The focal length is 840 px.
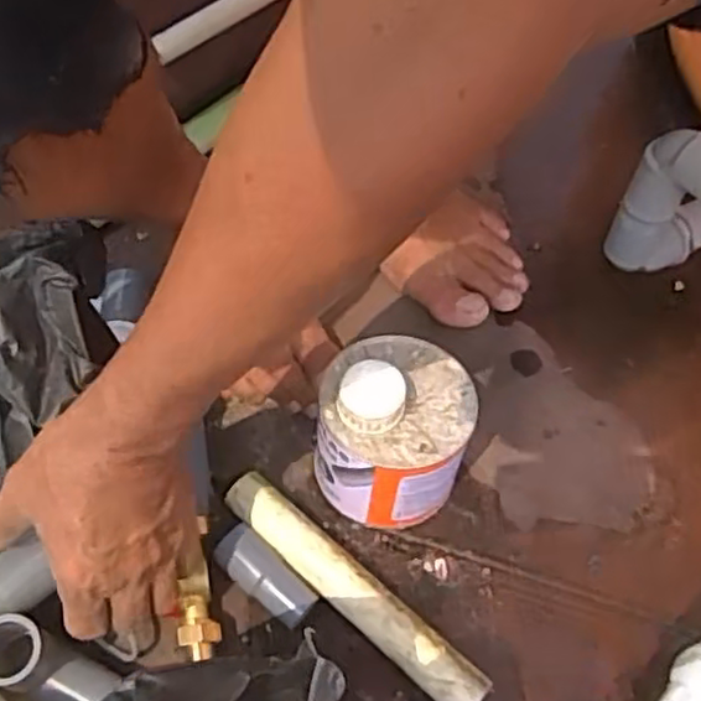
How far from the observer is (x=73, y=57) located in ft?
1.054

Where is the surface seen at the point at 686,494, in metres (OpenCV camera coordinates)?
(0.237, 0.105, 0.630)

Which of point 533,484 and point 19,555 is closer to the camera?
point 19,555

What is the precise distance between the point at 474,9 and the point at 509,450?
0.421 m

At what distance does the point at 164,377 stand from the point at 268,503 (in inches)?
8.40

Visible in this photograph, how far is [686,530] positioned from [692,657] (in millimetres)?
161

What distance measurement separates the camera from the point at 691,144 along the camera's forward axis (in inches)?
20.45

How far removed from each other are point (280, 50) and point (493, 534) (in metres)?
0.397

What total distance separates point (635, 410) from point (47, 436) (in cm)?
44.3

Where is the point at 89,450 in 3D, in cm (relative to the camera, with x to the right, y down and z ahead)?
(-13.2, 5.1, 40.6)

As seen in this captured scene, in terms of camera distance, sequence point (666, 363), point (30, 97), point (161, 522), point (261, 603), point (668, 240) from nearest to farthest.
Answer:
point (30, 97) → point (161, 522) → point (261, 603) → point (668, 240) → point (666, 363)

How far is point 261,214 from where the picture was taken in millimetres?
318

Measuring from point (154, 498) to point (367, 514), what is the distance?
176 millimetres

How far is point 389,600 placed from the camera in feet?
1.762

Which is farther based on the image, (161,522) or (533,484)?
(533,484)

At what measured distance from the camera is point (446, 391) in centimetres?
55.3

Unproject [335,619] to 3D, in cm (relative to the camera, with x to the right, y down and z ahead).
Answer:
(-1.2, 17.7, 54.3)

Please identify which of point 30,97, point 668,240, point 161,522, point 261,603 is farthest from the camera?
point 668,240

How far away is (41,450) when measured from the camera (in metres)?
0.419

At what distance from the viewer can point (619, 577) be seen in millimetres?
592

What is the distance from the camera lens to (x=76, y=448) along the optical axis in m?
0.409

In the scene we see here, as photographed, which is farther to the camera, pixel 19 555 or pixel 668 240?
pixel 668 240

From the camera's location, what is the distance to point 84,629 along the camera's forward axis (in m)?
0.450
